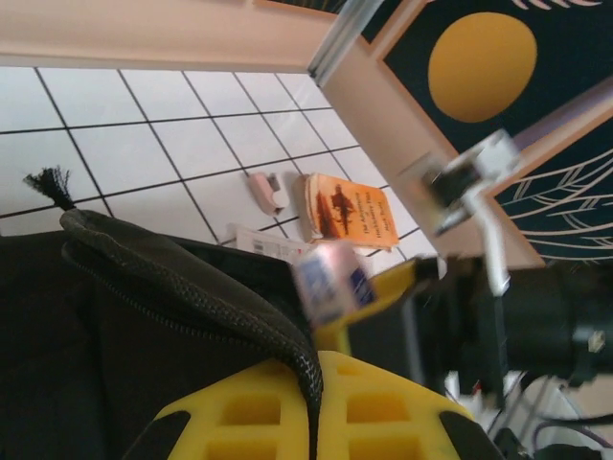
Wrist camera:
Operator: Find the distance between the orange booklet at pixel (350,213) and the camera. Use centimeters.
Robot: 59.3 centimeters
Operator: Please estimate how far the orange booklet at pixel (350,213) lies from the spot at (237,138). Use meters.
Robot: 0.210 meters
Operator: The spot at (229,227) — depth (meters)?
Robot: 0.489 meters
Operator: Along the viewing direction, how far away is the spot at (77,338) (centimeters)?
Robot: 29.1 centimeters
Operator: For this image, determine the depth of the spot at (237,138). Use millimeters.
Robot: 584 millimeters
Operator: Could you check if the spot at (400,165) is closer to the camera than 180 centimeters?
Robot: yes
